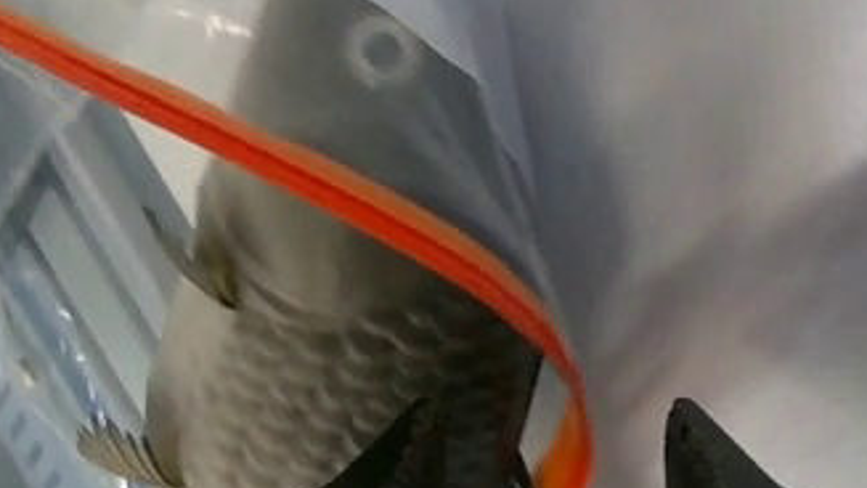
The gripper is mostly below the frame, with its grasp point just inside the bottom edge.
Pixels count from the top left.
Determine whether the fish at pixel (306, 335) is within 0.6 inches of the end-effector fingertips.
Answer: No.
